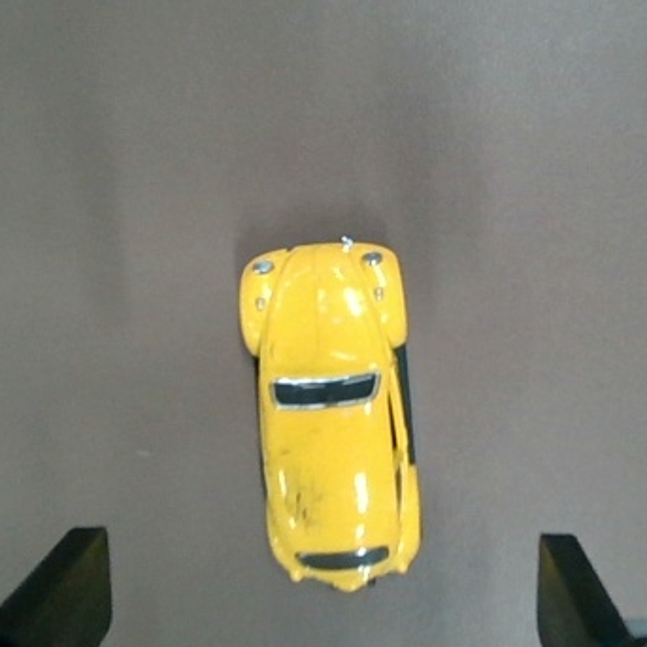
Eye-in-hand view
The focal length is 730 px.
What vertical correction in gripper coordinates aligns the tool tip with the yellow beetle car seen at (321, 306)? 4.8 centimetres up
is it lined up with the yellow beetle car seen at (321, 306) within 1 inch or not No
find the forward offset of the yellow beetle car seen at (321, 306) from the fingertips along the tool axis About 4.5 centimetres
